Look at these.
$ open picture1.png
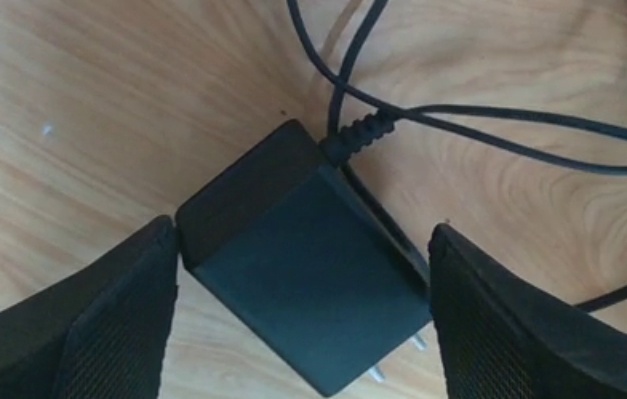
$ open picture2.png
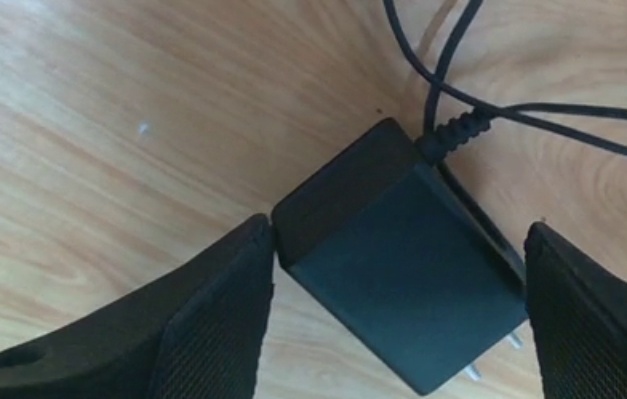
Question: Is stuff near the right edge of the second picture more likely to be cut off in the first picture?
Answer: no

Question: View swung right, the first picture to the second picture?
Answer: no

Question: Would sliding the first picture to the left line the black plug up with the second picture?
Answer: no

